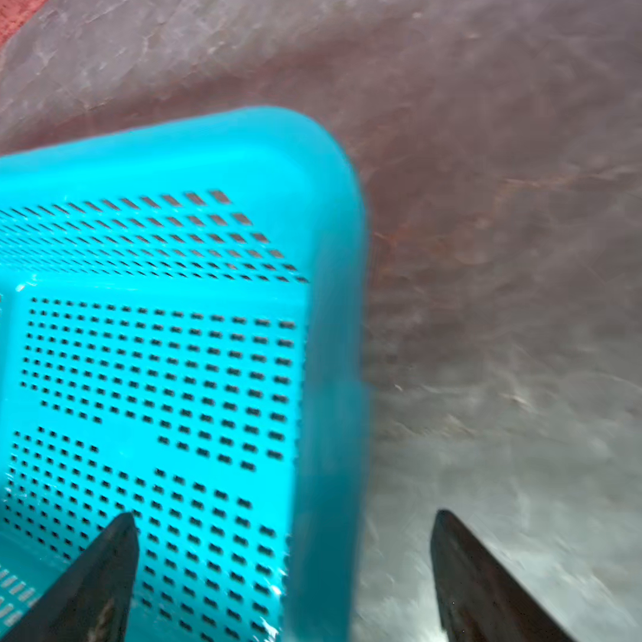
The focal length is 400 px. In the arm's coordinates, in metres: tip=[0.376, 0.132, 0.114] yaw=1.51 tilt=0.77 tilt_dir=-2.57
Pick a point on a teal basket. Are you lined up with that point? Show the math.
Teal basket: pixel (85, 345)
Going straight down, the gripper lands at: (290, 532)
Offset right in the image: about -0.215 m
Offset up in the image: about 0.053 m
Image right, in the arm's axes = (cos(yaw), sin(yaw)) = (cos(1.51), sin(1.51)) = (0.061, 0.998)
Image up, in the arm's axes = (-sin(yaw), cos(yaw)) = (-0.998, 0.061)
Move = offset right * image right + offset up * image up = -0.215 * (0.061, 0.998) + 0.053 * (-0.998, 0.061) = (-0.066, -0.211) m
New position = tip + move = (0.376, 0.132) + (-0.066, -0.211) = (0.310, -0.079) m
Length of the move = sqrt((-0.066)^2 + (-0.211)^2) = 0.221 m
Lined up (within 0.02 m)? 0.221 >= 0.02, so no
